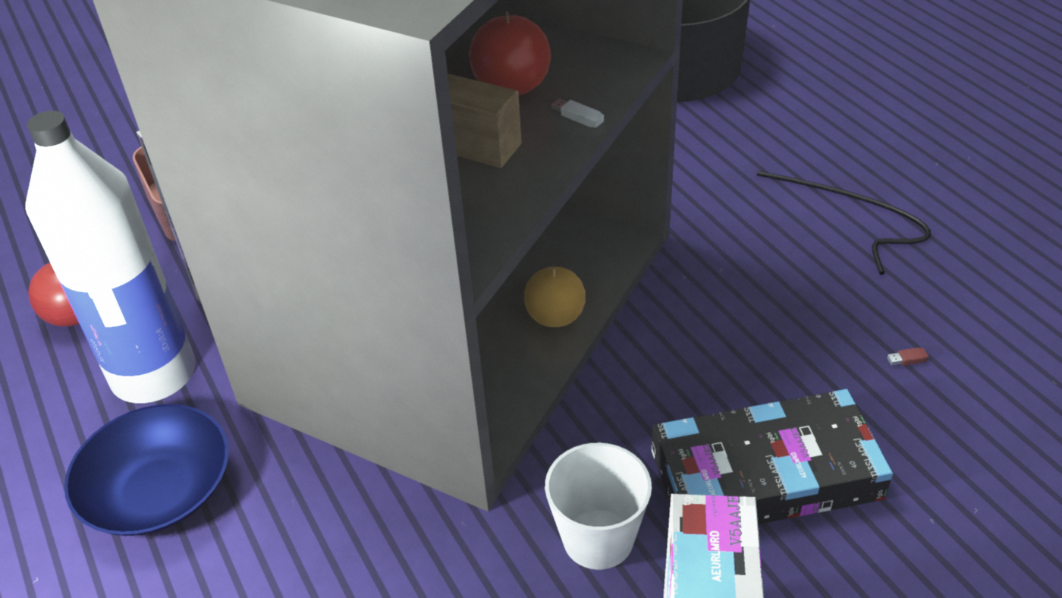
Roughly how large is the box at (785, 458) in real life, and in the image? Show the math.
True size ≈ 19.3 cm
Endpoints: (662, 482), (876, 442)
Apparent size = √((876 - 662)² + (482 - 442)²) = 218 px
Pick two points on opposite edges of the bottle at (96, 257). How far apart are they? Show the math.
True size ≈ 8.6 cm
Endpoints: (58, 276), (147, 233)
Apparent size = √((147 - 58)² + (276 - 233)²) = 99 px
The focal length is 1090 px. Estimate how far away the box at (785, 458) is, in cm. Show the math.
Depth = focal length · true size / apparent size = 1090 · 19.3 / 218 = 96.5 cm
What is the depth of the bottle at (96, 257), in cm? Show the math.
Depth = focal length · true size / apparent size = 1090 · 8.6 / 99 = 94.7 cm
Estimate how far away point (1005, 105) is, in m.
1.394
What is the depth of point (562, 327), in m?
1.126
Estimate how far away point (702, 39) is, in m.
1.369
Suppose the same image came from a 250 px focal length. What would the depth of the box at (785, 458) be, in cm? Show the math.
Depth = focal length · true size / apparent size = 250 · 19.3 / 218 = 22.1 cm
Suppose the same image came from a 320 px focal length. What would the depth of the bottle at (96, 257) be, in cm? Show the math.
Depth = focal length · true size / apparent size = 320 · 8.6 / 99 = 27.8 cm
